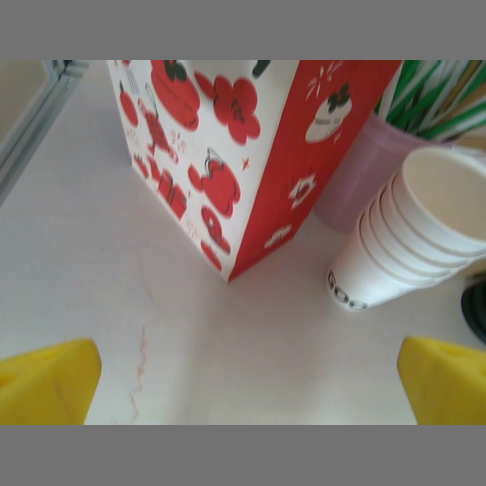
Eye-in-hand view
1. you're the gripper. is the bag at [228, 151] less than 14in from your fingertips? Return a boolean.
True
